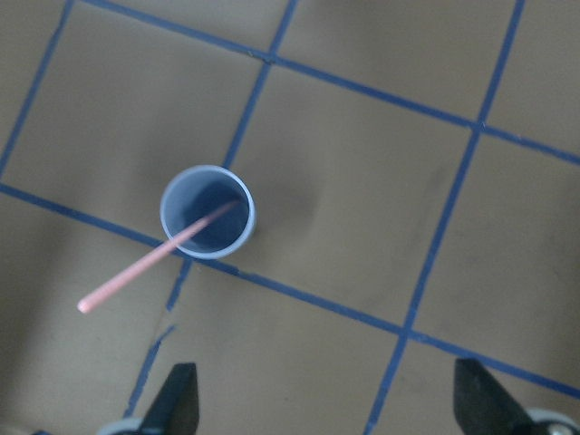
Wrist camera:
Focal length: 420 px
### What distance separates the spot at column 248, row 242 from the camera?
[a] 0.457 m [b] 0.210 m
a

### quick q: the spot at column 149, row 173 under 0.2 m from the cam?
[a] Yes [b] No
b

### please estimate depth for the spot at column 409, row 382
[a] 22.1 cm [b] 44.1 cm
b

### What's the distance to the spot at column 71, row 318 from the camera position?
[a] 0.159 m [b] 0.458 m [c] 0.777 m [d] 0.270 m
b

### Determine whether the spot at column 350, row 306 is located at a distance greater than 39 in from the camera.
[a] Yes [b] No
b

